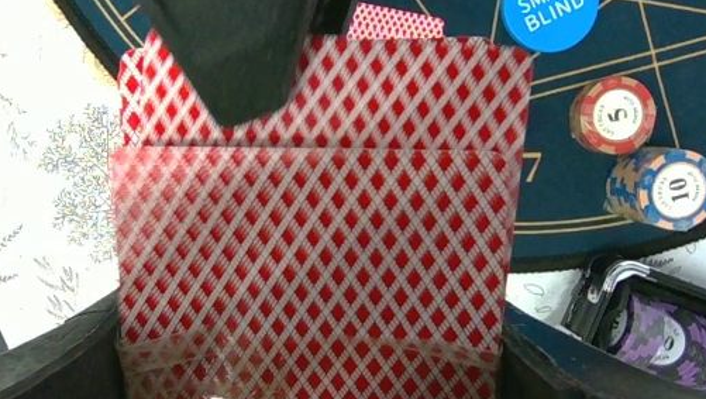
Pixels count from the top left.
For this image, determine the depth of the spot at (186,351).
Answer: 4.0in from the camera.
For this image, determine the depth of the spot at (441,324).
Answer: 3.9in from the camera.
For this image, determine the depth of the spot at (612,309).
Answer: 12.6in from the camera.
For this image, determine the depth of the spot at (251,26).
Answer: 3.3in from the camera.
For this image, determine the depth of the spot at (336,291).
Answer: 3.9in from the camera.
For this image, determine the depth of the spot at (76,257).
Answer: 12.7in from the camera.
